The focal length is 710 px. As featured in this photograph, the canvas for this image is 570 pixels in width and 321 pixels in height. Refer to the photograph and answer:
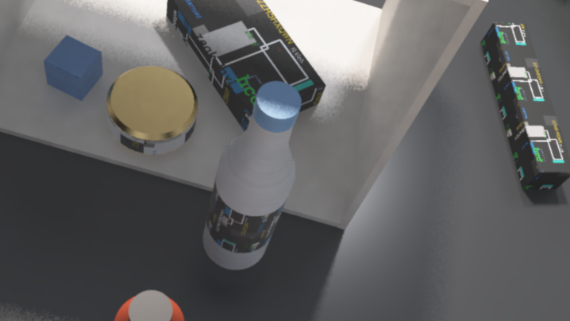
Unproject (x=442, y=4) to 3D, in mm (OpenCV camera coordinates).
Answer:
(112, -111, 502)

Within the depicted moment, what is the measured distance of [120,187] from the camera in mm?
668

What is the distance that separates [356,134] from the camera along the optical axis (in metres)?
0.739

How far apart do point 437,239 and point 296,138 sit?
0.175m

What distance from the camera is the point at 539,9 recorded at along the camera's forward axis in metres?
0.901

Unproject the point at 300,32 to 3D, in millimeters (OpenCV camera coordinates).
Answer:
(17, -144, 795)

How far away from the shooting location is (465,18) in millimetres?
428

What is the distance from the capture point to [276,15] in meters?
0.801

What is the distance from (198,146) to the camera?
2.286 ft

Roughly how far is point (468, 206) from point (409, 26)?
0.716ft

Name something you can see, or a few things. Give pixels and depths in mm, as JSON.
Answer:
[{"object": "bottle", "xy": [253, 181], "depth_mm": 517}, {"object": "block", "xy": [73, 67], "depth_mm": 670}, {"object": "can", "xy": [152, 110], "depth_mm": 666}, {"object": "box", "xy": [240, 43], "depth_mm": 725}]

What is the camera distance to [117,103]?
26.09 inches

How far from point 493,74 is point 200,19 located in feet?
1.130

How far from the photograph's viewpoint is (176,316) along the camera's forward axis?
1.707ft

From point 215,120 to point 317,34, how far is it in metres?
0.169
